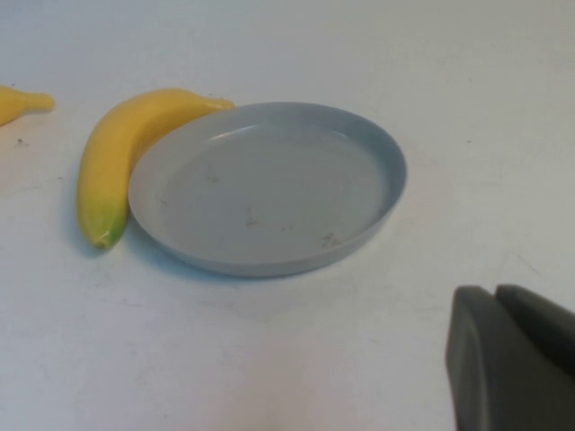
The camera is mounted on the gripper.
Distance from the spot at pixel (365, 388) to the spot at pixel (202, 98), in millimetres? Answer: It's about 280mm.
Give me the direct distance from the spot at pixel (113, 390) to the spot at pixel (569, 332). Answer in millimetres. Answer: It's about 219mm.
what is distance of the spot at pixel (163, 58) to the camera
Answer in millimetres. Answer: The spot at pixel (163, 58) sits about 553mm away.
How far away from the viewer does the spot at pixel (365, 388) sit, in millimetres? Answer: Roughly 253mm from the viewpoint.
